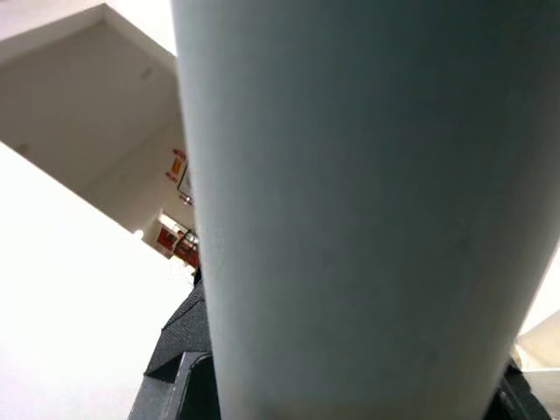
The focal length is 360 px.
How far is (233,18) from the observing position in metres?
0.035

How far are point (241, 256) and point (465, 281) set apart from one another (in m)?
0.028

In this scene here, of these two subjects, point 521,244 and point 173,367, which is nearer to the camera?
point 521,244

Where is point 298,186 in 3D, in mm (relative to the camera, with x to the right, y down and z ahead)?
(2, -2, 38)

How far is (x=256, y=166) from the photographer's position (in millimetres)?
39

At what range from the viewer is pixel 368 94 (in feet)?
0.109

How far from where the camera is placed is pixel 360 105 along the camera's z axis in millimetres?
33

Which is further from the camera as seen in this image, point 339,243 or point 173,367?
point 173,367

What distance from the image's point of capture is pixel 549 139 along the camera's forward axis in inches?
1.38

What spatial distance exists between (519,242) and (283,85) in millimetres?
35

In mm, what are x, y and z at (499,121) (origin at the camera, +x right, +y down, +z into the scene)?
(22, -9, 35)

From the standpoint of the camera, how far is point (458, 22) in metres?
0.032

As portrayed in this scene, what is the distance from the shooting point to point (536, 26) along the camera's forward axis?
0.032m

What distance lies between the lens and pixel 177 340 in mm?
68

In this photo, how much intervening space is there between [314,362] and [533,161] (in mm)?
37

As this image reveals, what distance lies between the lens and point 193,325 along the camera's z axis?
6.8cm

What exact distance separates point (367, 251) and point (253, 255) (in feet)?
0.047

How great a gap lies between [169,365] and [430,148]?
0.195 ft

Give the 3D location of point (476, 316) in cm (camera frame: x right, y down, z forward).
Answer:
(2.6, 1.5, 4.7)

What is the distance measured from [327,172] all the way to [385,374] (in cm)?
3.3
